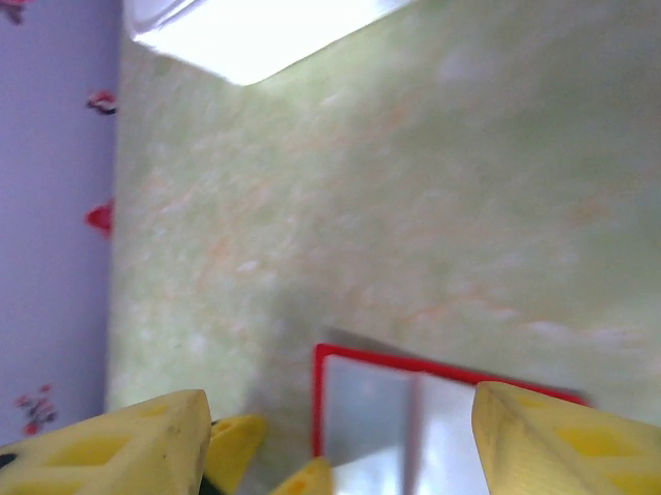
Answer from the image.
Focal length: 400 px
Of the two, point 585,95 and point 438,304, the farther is point 438,304.
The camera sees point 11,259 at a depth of 0.535 m.
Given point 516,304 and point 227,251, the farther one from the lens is point 227,251.
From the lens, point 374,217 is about 0.261 m away.
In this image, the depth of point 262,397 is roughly 0.330 m.
